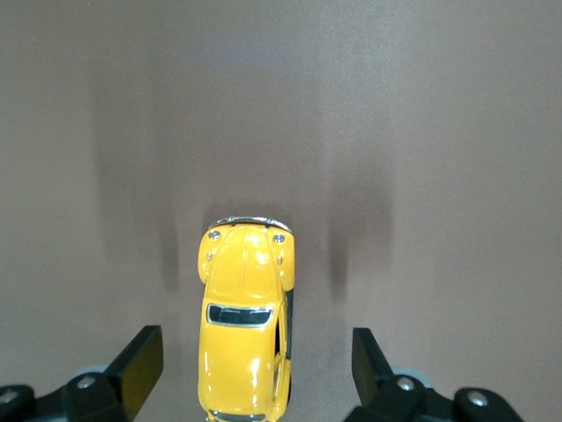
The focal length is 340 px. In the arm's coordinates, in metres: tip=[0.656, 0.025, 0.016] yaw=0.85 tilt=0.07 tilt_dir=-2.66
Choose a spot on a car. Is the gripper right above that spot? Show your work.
Car: pixel (245, 317)
Going straight down, the gripper lands at: (260, 336)
Offset right in the picture ≈ -0.006 m
Offset up in the picture ≈ 0.012 m
Picture right, in the arm's axes = (cos(yaw), sin(yaw)) = (cos(0.85), sin(0.85)) = (0.660, 0.751)
Picture up, in the arm's axes = (-sin(yaw), cos(yaw)) = (-0.751, 0.660)
Move = offset right · picture right + offset up · picture up = -0.006 · (0.660, 0.751) + 0.012 · (-0.751, 0.660) = (-0.013, 0.003) m
New position = tip + move = (0.656, 0.025) + (-0.013, 0.003) = (0.643, 0.028) m
Length of the move = √((-0.013)² + 0.003²) = 0.013 m
Lined up (within 0.02 m)? 0.013 < 0.02, so yes
